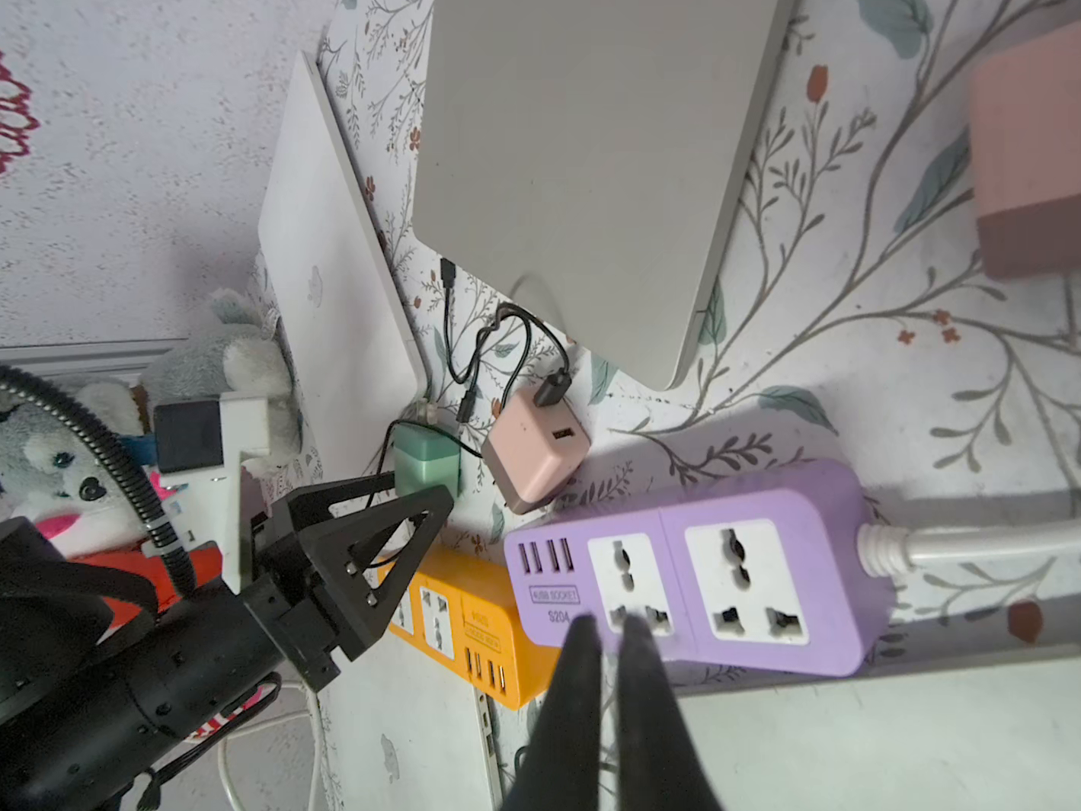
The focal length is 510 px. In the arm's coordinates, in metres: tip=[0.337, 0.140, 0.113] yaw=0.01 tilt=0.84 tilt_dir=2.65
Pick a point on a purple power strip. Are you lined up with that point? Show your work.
Purple power strip: at (729, 559)
Spot straight below the gripper: (787, 531)
Gap right in the picture ~ -0.018 m
Gap up in the picture ~ -0.014 m
Picture right, in the arm's axes = (cos(yaw), sin(yaw)) = (cos(0.01), sin(0.01)) = (1.000, 0.010)
Picture up, in the arm's axes = (-sin(yaw), cos(yaw)) = (-0.010, 1.000)
Move = gap right * picture right + gap up * picture up = -0.018 * (1.000, 0.010) + (-0.014) * (-0.010, 1.000) = (-0.018, -0.014) m
Goal = tip + move = (0.337, 0.140) + (-0.018, -0.014) = (0.319, 0.126) m
Distance to move = sqrt((-0.018)**2 + (-0.014)**2) = 0.023 m
Lined up (within 0.02 m)? 0.023 >= 0.02, so no
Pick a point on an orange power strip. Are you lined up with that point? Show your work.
Orange power strip: at (455, 619)
Spot straight below the gripper: (787, 531)
Gap right in the picture ~ -0.188 m
Gap up in the picture ~ -0.104 m
Picture right, in the arm's axes = (cos(yaw), sin(yaw)) = (cos(0.01), sin(0.01)) = (1.000, 0.010)
Picture up, in the arm's axes = (-sin(yaw), cos(yaw)) = (-0.010, 1.000)
Move = gap right * picture right + gap up * picture up = -0.188 * (1.000, 0.010) + (-0.104) * (-0.010, 1.000) = (-0.187, -0.106) m
Goal = tip + move = (0.337, 0.140) + (-0.187, -0.106) = (0.150, 0.034) m
Distance to move = sqrt((-0.187)**2 + (-0.106)**2) = 0.215 m
Lined up (within 0.02 m)? 0.215 >= 0.02, so no
